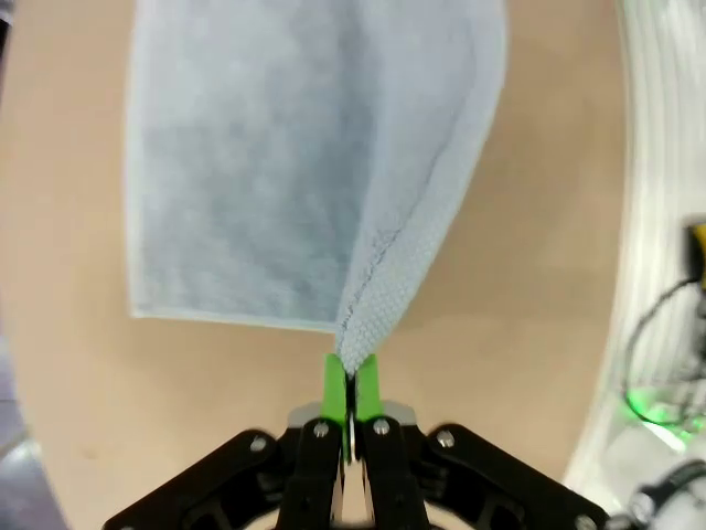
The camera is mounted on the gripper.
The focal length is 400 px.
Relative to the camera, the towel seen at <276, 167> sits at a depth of 27 centimeters.
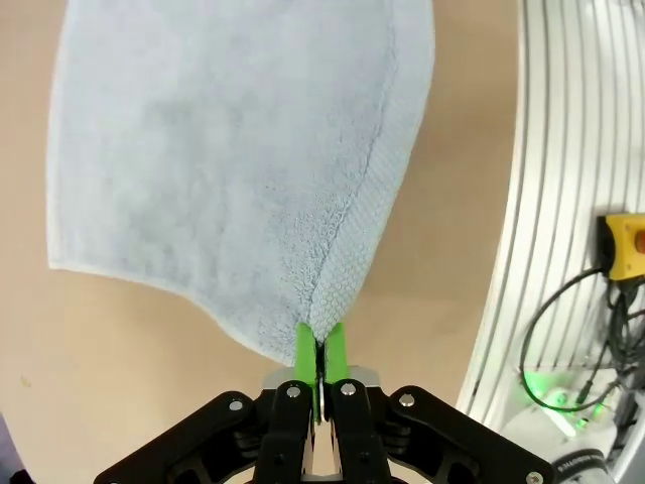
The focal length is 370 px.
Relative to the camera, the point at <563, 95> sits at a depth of 35 centimeters.
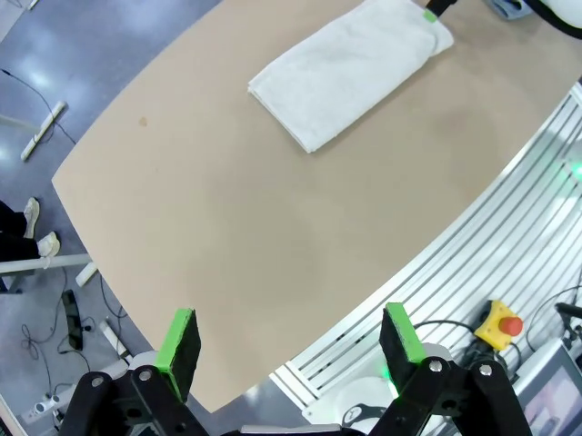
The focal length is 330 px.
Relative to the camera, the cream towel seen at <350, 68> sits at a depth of 51 centimeters.
